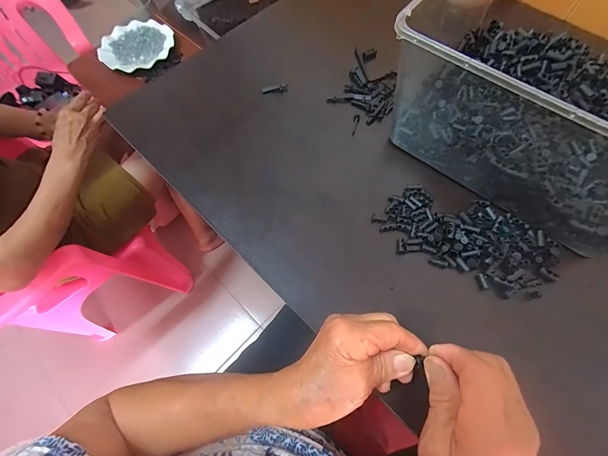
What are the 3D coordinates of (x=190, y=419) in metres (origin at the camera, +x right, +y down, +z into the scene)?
(-0.099, 0.166, 0.250)

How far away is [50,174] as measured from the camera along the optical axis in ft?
1.74

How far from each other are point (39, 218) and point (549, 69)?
0.83m

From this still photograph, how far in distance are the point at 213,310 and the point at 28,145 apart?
732mm

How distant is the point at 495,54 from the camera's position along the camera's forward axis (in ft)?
1.21

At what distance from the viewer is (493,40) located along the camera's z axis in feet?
1.24

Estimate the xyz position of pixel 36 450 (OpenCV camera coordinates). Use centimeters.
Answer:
(-19.4, 16.2, 21.0)

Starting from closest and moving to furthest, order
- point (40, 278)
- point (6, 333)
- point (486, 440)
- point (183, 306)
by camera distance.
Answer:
point (486, 440), point (40, 278), point (183, 306), point (6, 333)

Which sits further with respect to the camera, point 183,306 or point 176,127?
point 183,306

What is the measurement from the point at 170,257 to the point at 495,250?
3.063 ft

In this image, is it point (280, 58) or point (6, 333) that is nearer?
point (280, 58)

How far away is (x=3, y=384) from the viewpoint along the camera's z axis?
4.437ft

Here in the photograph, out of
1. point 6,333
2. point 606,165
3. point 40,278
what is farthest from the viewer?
point 6,333

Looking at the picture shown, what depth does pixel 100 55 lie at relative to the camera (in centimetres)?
76.4

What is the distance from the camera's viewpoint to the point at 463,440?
16.9 centimetres

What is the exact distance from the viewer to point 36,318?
2.506 ft

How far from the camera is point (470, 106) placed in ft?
1.16

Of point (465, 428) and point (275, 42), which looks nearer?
point (465, 428)

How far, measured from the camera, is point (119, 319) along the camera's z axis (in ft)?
3.77

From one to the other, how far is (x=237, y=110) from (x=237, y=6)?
0.43m

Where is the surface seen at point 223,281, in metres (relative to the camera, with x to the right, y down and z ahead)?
(-0.299, 0.198, 1.070)

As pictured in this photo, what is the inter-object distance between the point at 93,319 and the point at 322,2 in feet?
4.13

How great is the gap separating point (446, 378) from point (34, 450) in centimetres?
30.2
